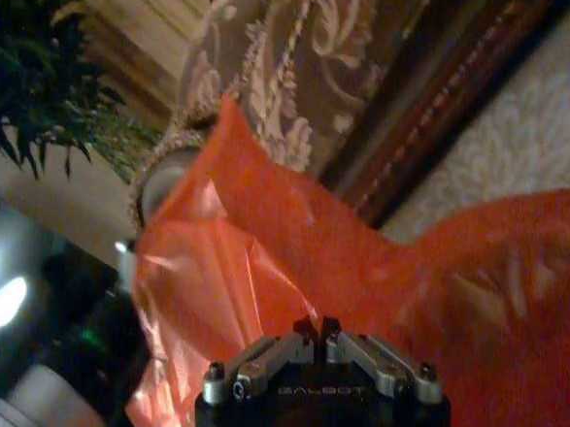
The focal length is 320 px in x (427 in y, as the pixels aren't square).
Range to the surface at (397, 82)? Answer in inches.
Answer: 25.3 in.
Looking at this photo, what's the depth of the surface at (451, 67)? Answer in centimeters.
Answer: 61.0 cm.
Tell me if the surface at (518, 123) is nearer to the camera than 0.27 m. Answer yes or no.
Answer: No.
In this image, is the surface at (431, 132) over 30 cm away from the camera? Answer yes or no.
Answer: Yes.
